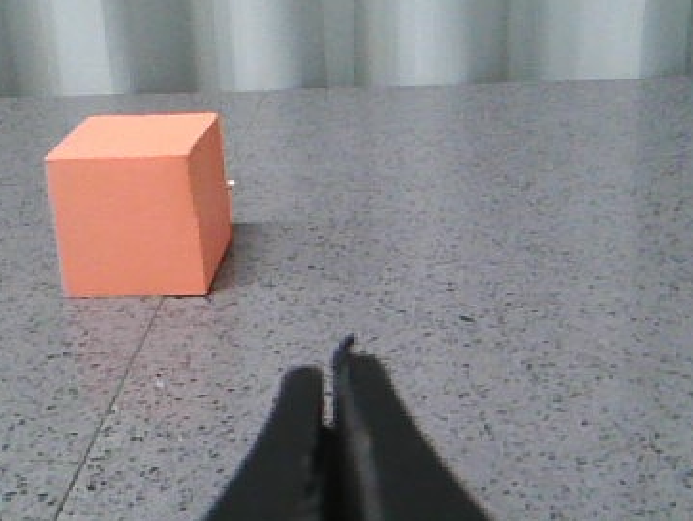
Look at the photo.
**From fingertips to the orange cube, what's the distance? (Unit: centimeters)**
27.7 cm

